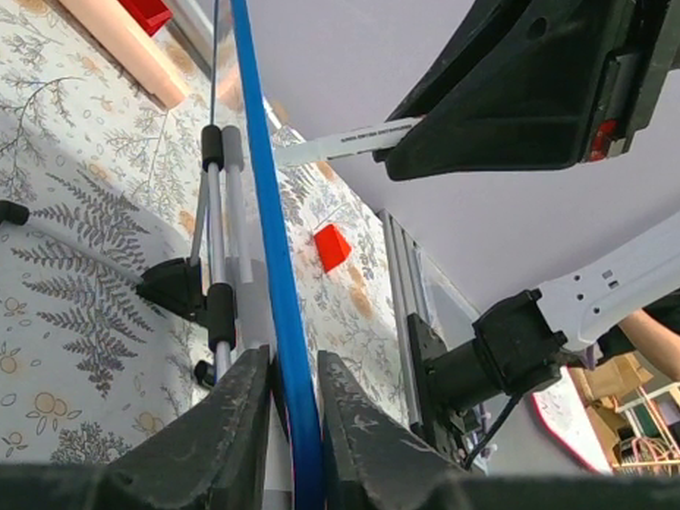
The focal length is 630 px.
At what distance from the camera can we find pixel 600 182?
902mm

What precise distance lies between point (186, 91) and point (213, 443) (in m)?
0.500

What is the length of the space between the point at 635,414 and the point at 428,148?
4378 millimetres

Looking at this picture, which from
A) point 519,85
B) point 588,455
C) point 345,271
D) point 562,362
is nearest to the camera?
point 519,85

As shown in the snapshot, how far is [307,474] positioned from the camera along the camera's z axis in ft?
0.352

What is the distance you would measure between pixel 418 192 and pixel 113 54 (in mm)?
498

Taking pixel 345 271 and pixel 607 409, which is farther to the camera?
pixel 607 409

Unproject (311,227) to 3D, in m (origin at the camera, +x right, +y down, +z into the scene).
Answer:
(-0.031, -0.028, 0.659)

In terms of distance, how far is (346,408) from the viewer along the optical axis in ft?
0.337

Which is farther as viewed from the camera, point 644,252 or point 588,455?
point 588,455

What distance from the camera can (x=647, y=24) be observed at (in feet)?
0.780

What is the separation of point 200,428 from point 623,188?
3.023ft

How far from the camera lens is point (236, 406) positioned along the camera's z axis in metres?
0.102

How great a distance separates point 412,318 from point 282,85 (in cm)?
33.1

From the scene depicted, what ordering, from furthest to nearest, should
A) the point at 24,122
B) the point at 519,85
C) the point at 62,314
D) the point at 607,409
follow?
the point at 607,409, the point at 24,122, the point at 62,314, the point at 519,85

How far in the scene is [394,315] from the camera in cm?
71.4

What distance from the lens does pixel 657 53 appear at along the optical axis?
23.9 centimetres

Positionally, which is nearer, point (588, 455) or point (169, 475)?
point (169, 475)

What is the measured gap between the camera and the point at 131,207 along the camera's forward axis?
42.0cm

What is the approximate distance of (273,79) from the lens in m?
0.789

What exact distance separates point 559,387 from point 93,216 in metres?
0.966

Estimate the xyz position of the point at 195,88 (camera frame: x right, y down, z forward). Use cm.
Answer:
(-14.1, -16.2, 61.4)

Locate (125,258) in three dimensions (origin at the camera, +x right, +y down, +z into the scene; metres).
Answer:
(-0.134, 0.002, 0.384)
